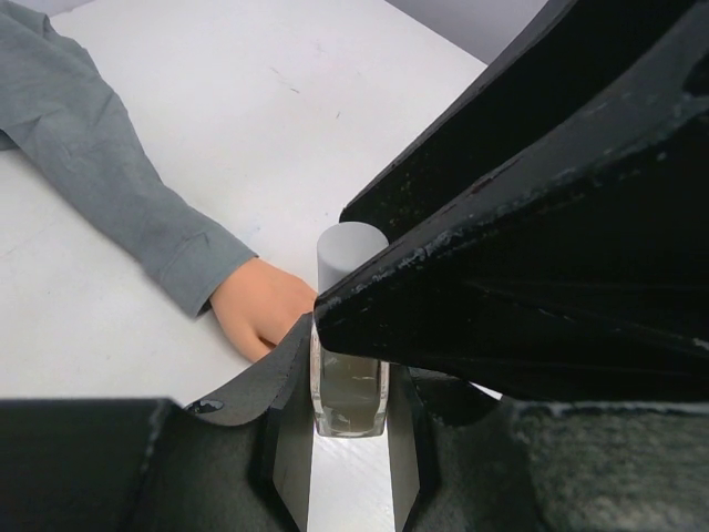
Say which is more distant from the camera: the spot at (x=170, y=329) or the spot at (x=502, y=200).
spot at (x=170, y=329)

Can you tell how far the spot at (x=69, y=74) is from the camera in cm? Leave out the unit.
41.4

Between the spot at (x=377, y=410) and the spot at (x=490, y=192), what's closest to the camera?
spot at (x=490, y=192)

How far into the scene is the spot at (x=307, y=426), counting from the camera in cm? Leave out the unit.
10.4

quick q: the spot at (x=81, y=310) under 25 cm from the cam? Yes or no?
No

